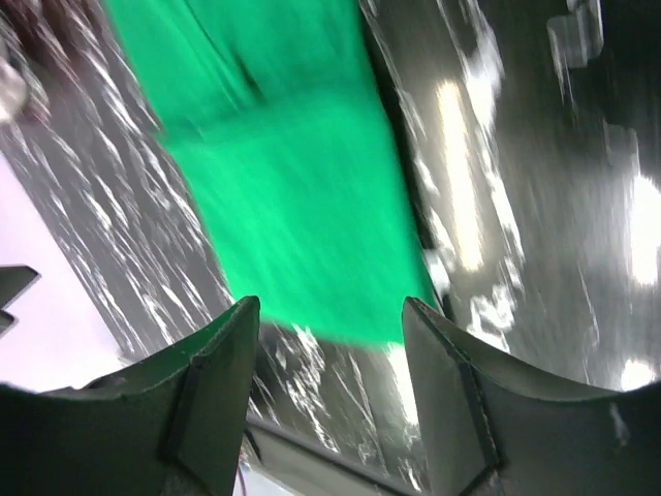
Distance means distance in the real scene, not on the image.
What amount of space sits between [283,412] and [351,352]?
0.639 feet

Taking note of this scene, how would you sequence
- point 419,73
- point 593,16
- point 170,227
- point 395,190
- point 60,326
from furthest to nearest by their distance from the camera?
point 60,326 → point 170,227 → point 395,190 → point 419,73 → point 593,16

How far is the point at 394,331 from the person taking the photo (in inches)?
10.80

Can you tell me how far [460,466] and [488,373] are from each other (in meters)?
0.022

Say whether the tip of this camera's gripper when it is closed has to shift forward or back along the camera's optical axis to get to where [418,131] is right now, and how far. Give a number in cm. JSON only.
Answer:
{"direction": "forward", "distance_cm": 6.2}

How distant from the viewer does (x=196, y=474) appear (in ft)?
0.269

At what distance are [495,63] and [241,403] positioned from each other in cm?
17.0

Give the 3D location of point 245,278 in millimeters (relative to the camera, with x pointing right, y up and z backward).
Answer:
(-76, -22, -346)

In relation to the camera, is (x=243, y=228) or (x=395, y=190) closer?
(x=395, y=190)

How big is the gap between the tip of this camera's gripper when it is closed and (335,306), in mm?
147

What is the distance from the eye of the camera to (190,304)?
482 mm

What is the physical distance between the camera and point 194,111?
0.891 ft

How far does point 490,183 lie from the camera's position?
203 millimetres

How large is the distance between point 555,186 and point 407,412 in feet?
0.755

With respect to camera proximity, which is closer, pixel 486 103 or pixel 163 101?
pixel 486 103

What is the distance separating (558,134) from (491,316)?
11.3cm

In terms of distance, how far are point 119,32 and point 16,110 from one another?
0.975ft

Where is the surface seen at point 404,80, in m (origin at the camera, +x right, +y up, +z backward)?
(0.035, 0.087, -0.202)

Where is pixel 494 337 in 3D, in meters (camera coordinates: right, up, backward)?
(0.099, -0.052, -0.249)

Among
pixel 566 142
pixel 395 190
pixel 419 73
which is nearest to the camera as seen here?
pixel 566 142

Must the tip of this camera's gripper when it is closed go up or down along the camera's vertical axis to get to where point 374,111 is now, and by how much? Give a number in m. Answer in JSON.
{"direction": "up", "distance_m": 0.092}

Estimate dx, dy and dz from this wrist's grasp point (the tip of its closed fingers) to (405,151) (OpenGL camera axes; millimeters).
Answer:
(40, 75, -72)

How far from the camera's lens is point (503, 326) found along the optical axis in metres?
0.241

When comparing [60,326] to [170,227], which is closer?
[170,227]

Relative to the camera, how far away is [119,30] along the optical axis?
283 millimetres

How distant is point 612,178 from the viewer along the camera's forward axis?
0.561 ft

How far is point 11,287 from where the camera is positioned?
29.0 cm
